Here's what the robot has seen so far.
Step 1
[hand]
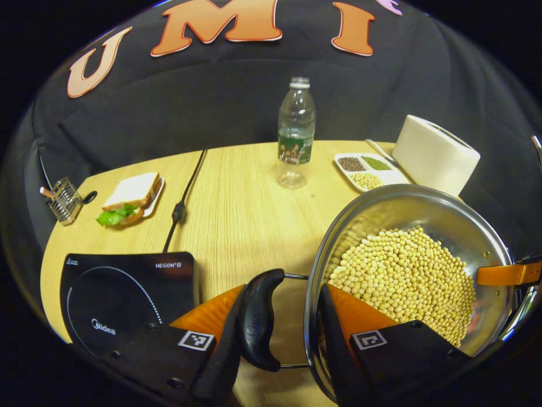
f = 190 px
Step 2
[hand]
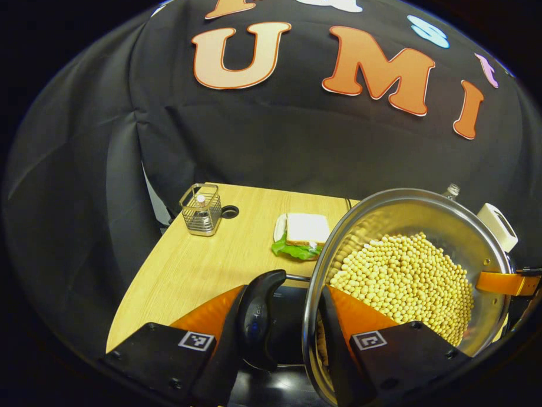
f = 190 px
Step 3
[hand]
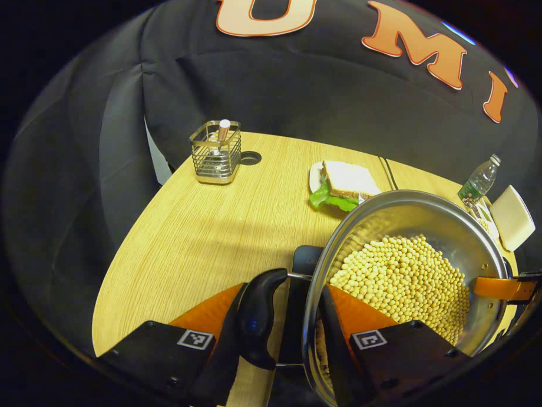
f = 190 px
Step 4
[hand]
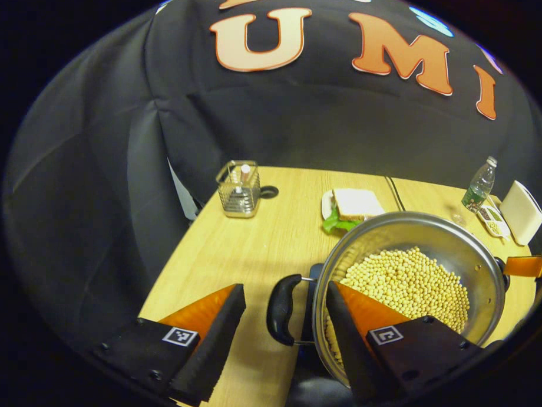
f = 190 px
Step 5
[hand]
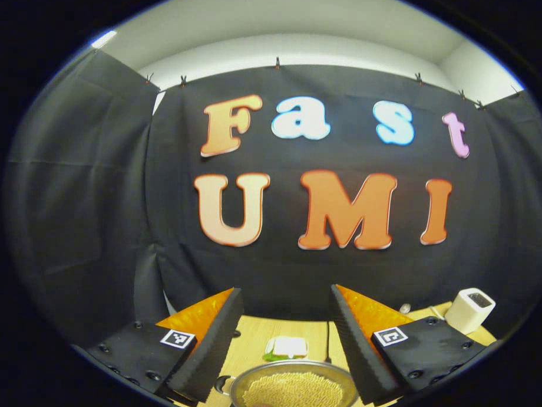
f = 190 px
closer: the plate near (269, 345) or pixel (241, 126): The plate near (269, 345)
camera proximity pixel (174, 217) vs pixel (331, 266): Pixel (331, 266)
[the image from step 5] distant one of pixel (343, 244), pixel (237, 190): Pixel (237, 190)
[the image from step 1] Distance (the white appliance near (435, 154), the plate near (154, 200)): 0.558 m
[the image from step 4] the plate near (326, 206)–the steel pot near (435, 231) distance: 0.233 m
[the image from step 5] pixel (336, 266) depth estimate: 0.601 m
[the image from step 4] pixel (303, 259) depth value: 0.300 m
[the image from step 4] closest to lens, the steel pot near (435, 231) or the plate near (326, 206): The steel pot
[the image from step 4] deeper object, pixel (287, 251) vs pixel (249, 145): Pixel (249, 145)
